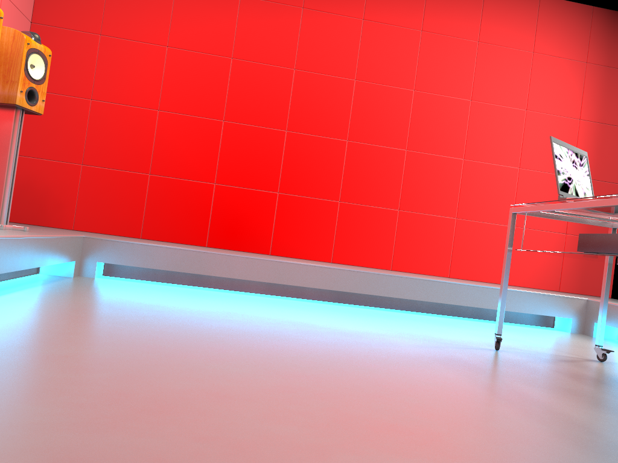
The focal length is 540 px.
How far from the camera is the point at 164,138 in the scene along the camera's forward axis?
13.5 feet

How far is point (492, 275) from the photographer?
14.8 ft

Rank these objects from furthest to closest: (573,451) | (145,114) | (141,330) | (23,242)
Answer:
(145,114)
(23,242)
(141,330)
(573,451)

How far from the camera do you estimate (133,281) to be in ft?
11.2

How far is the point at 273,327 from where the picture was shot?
2.34m

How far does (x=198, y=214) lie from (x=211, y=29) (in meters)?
1.45

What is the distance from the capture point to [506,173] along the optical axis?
452cm

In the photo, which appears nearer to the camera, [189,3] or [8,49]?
[8,49]

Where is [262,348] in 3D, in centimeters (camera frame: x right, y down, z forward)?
(-16, 41, 186)

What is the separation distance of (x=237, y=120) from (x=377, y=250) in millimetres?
1531

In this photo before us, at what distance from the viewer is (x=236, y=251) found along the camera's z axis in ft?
13.8

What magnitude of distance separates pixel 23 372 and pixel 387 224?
11.2 feet

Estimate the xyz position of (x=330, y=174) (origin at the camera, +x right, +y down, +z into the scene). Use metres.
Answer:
(0.17, -0.46, 4.31)

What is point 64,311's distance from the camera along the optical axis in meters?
2.06

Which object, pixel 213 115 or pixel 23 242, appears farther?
pixel 213 115

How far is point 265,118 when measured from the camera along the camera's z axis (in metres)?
4.24

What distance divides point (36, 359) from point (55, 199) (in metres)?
2.97

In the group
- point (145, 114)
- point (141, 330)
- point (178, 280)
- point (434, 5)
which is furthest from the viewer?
point (434, 5)

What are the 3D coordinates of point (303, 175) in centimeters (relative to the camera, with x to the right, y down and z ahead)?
(-4, -45, 428)

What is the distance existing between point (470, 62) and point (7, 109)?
346cm

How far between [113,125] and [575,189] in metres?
3.23

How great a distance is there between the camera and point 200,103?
4.17m

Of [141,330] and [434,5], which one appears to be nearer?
[141,330]
